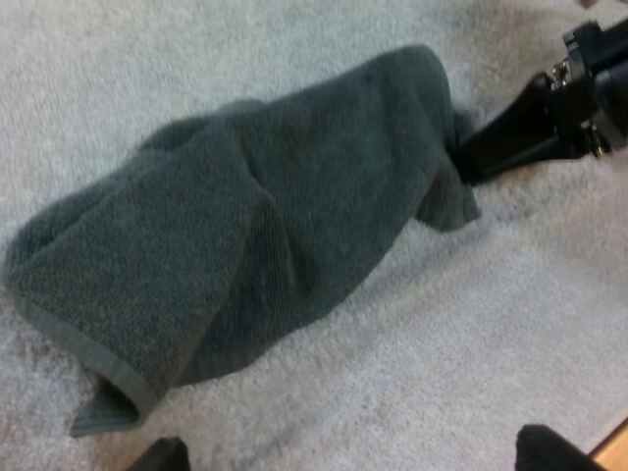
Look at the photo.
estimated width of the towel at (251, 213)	120 mm
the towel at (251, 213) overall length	244 mm
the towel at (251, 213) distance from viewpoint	286 mm
